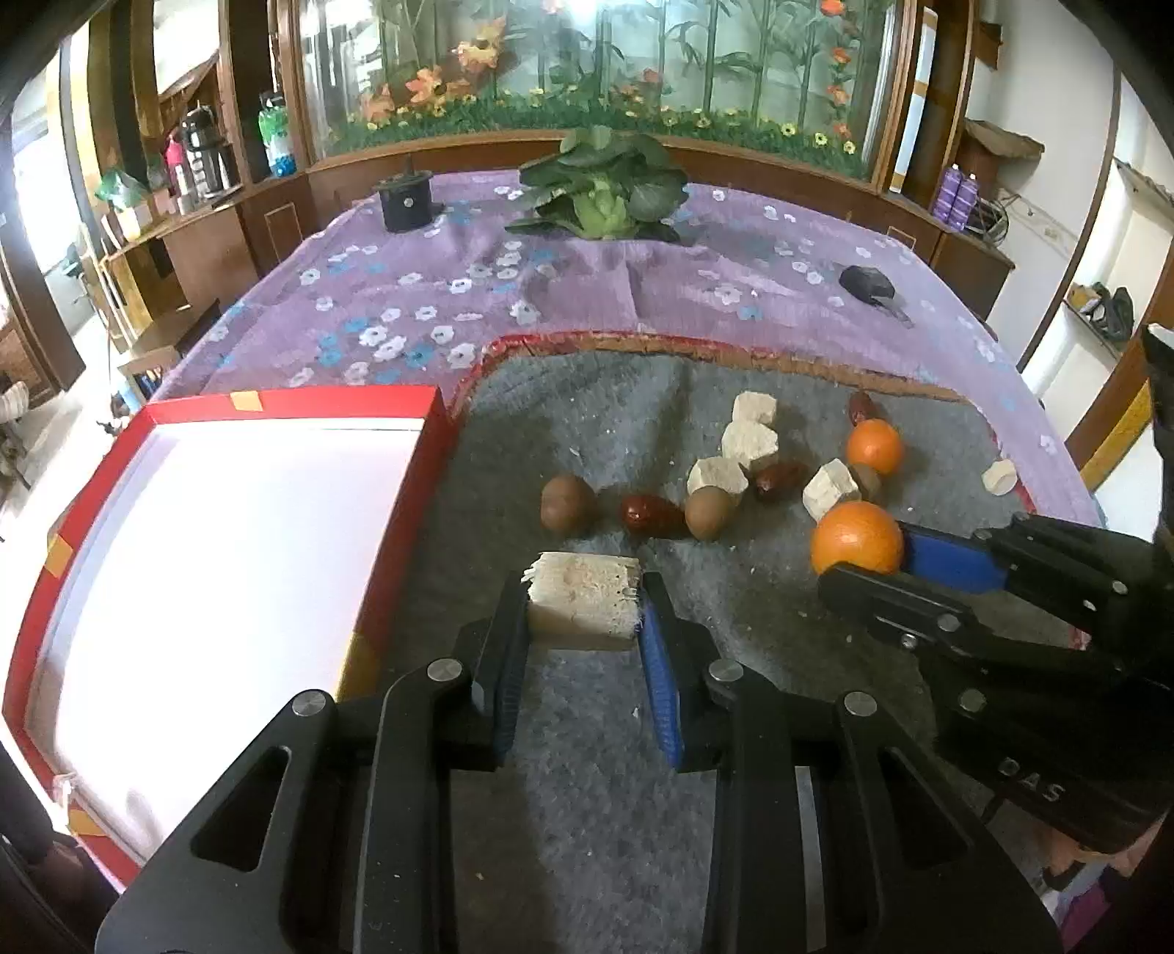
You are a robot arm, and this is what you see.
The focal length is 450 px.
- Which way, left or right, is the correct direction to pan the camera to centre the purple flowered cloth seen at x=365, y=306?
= left
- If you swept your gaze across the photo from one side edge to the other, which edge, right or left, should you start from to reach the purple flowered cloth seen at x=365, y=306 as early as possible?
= left
